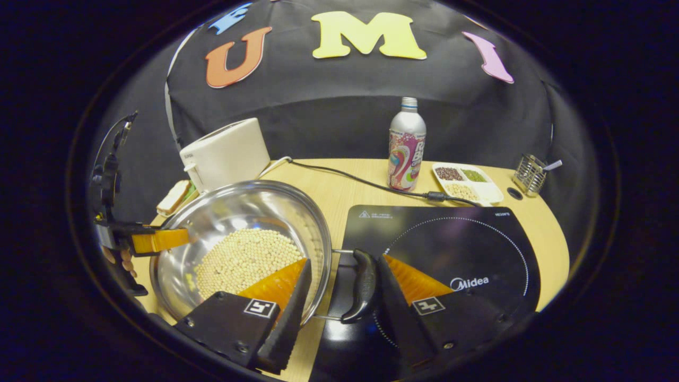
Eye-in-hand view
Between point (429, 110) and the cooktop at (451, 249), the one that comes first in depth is the cooktop at (451, 249).
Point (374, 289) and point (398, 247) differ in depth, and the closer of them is point (374, 289).
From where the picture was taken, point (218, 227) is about 22.3 cm away.
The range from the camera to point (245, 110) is 47.4 cm.
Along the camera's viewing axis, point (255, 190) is 24.0 cm out.
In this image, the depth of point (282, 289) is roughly 8.8 cm.
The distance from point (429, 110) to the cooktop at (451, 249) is 48.4 cm.
